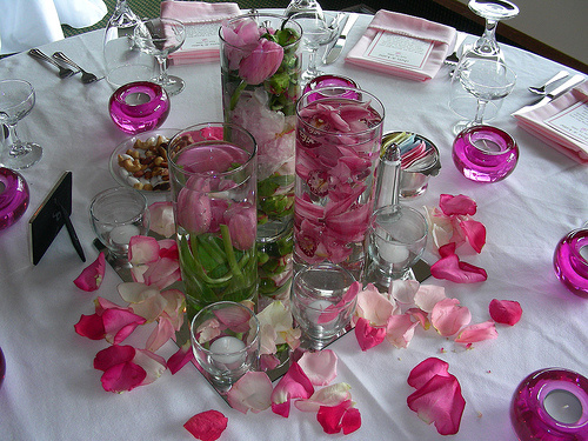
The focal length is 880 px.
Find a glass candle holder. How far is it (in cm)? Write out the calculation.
Position in the image: (226, 342)
Edges: (224, 301), (227, 389)
Span in pixels = sqrt((227 - 224)^2 + (389 - 301)^2) = 88 px
Actual span: about 10.5 cm
Depth = focal length * actual span / span in pixels = 880 * 10.5 / 88 = 105.0 cm
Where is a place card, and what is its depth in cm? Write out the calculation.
Position in the image: (399, 49)
Edges: (367, 47), (429, 53)
Span in pixels = sqrt((429 - 367)^2 + (53 - 47)^2) = 62 px
Actual span: about 10.9 cm
Depth = focal length * actual span / span in pixels = 880 * 10.9 / 62 = 154.7 cm
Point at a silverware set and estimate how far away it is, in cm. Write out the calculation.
Position in the image: (65, 66)
Edges: (28, 51), (99, 80)
Span in pixels = sqrt((99 - 28)^2 + (80 - 51)^2) = 77 px
Actual span: about 13.0 cm
Depth = focal length * actual span / span in pixels = 880 * 13.0 / 77 = 148.6 cm
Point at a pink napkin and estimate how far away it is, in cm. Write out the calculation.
Position in the image: (403, 46)
Edges: (349, 51), (453, 46)
Span in pixels = sqrt((453 - 349)^2 + (51 - 46)^2) = 104 px
Actual span: about 18.1 cm
Depth = focal length * actual span / span in pixels = 880 * 18.1 / 104 = 153.2 cm
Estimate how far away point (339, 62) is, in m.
1.514
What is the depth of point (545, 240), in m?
1.221
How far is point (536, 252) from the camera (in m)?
1.203
